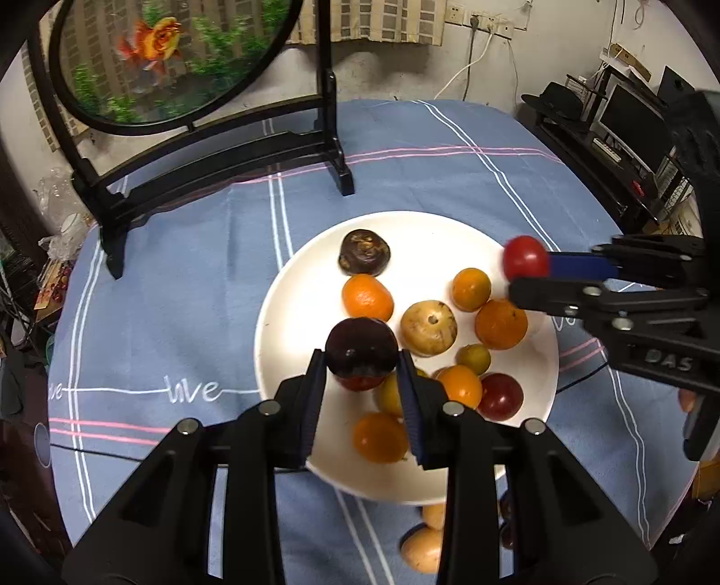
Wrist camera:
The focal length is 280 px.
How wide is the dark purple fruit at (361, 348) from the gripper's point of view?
Roughly 32 mm.
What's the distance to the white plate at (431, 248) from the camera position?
268 mm, roughly.
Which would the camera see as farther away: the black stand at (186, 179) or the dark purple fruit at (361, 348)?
The black stand is more distant.
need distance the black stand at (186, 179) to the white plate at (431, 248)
Roughly 322 mm in a straight line.
